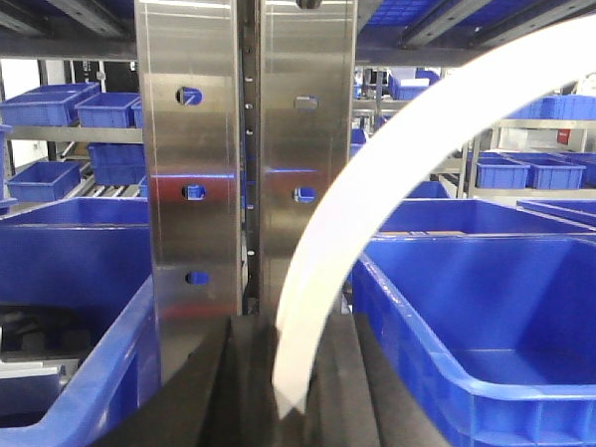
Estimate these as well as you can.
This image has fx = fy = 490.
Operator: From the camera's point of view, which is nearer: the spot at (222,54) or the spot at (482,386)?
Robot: spot at (222,54)
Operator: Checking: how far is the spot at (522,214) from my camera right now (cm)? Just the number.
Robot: 93.3
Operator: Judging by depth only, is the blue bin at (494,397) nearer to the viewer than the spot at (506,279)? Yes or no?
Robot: yes
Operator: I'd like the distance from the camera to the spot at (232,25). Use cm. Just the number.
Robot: 23.6
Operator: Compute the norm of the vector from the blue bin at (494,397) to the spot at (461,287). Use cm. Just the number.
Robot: 43.4
